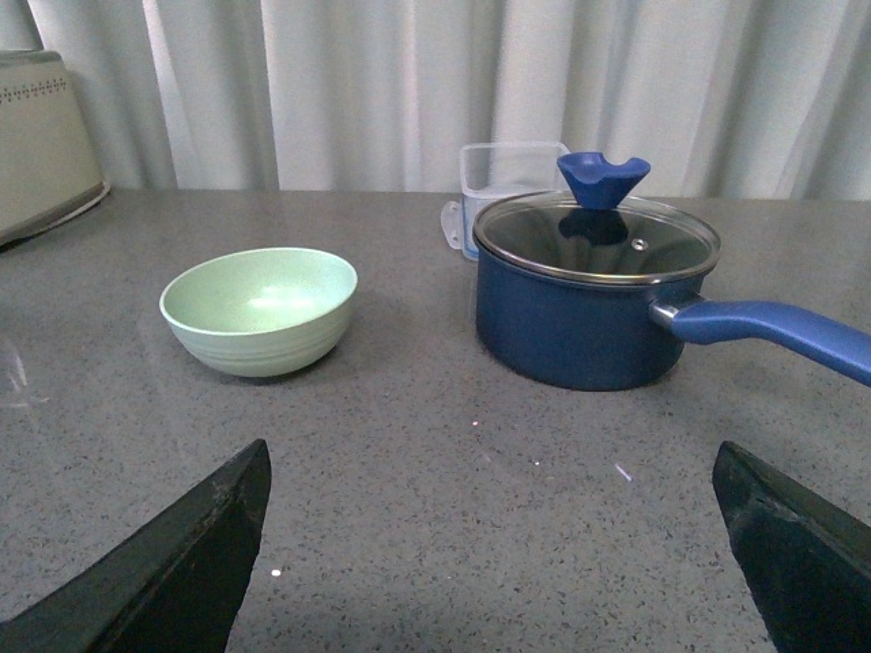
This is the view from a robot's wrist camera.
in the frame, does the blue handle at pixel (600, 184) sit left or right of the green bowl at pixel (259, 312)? right
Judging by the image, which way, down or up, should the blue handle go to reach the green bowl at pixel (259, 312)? down
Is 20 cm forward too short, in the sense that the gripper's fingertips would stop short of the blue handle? yes
